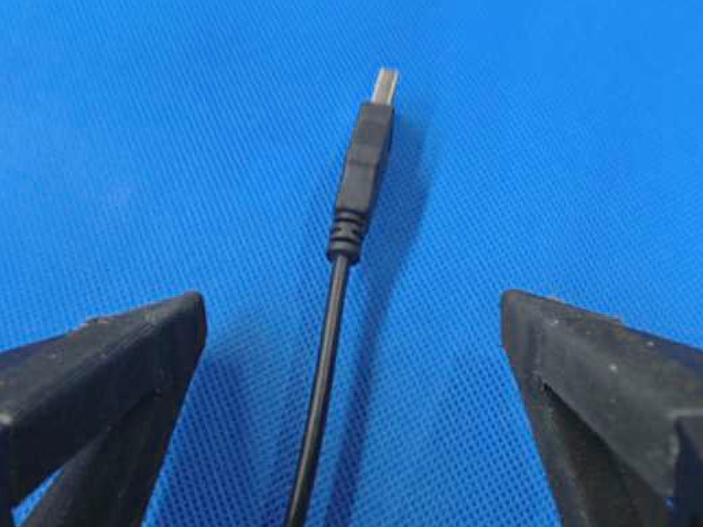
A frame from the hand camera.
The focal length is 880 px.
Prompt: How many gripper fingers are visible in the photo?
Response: There are two gripper fingers visible.

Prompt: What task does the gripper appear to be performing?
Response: Picking up a cable

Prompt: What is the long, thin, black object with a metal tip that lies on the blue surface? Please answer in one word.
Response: Cable

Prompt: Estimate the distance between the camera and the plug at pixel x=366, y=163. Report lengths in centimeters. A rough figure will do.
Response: 18 cm from the camera.

